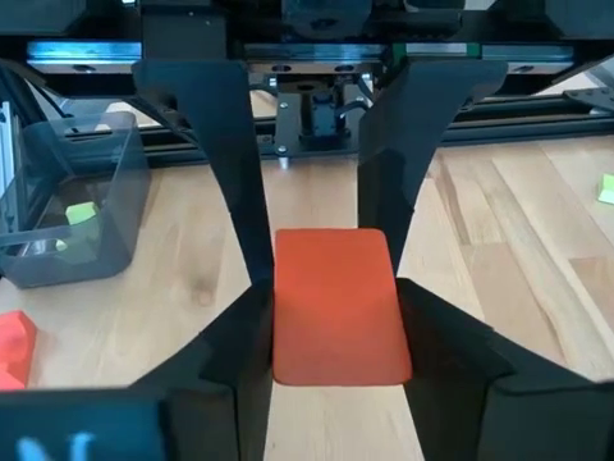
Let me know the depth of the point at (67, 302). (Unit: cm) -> 39.1 centimeters
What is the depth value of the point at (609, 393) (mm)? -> 42 millimeters
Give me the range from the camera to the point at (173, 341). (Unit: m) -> 0.355 meters
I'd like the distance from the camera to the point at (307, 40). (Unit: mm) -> 129 millimeters
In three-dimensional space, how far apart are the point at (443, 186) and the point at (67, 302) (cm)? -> 40.9 centimeters
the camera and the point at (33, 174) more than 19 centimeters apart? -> yes
